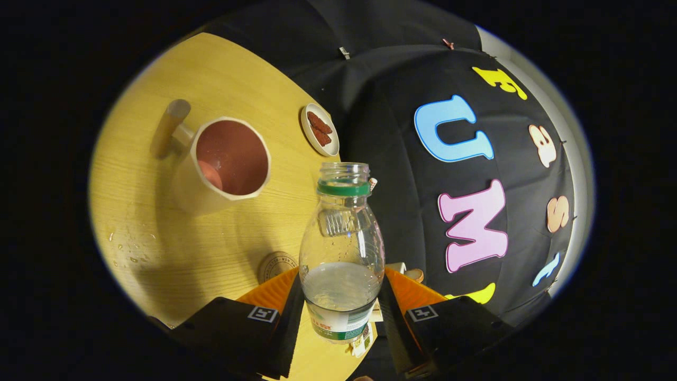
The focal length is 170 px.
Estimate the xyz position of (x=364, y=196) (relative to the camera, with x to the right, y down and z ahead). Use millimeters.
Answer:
(12, -1, 97)

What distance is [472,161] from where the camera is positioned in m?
0.489

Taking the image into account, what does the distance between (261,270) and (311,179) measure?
29.8cm

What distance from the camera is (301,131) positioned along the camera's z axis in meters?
0.465

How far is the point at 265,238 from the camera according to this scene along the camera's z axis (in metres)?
0.250

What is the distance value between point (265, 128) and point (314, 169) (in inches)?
7.69

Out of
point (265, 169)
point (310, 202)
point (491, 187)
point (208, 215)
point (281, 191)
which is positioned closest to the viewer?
point (265, 169)

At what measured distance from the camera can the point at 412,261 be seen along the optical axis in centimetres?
55.7

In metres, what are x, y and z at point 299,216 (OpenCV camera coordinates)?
(-0.091, 0.044, 0.350)

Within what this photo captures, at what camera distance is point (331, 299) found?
3.78 inches

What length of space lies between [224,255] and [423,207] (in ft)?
1.890

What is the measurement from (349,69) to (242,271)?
1.028 meters

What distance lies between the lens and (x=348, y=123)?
698 mm

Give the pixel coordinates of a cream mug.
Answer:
(222, 165)

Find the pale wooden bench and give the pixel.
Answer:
(158, 254)

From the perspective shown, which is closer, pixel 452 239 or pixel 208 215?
pixel 208 215

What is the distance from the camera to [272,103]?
1.220 ft

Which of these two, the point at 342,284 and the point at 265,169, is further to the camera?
the point at 265,169

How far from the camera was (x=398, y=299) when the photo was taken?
3.35 inches
